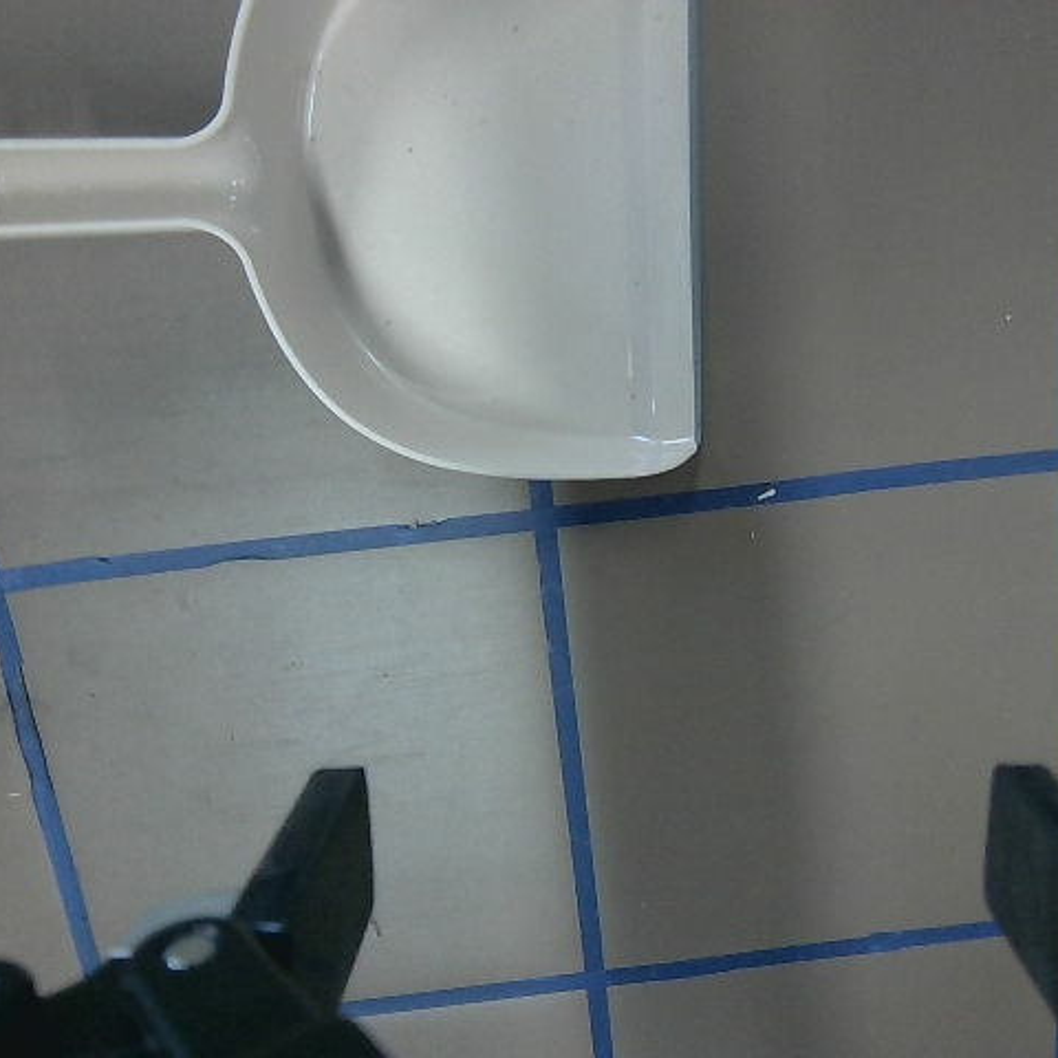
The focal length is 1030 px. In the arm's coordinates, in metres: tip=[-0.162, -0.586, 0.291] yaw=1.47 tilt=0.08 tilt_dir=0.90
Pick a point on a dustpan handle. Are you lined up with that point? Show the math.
Dustpan handle: pixel (12, 188)
Spot straight below the gripper: (602, 457)
Gap right in the image: about -0.193 m
Gap up in the image: about 0.105 m
Image right, in the arm's axes = (cos(yaw), sin(yaw)) = (cos(1.47), sin(1.47)) = (0.101, 0.995)
Image up, in the arm's axes = (-sin(yaw), cos(yaw)) = (-0.995, 0.101)
Move = gap right * image right + gap up * image up = -0.193 * (0.101, 0.995) + 0.105 * (-0.995, 0.101) = (-0.124, -0.181) m
New position = tip + move = (-0.162, -0.586) + (-0.124, -0.181) = (-0.286, -0.767) m
Length of the move = sqrt((-0.124)^2 + (-0.181)^2) = 0.219 m
Lined up (within 0.02 m)? 0.219 >= 0.02, so no
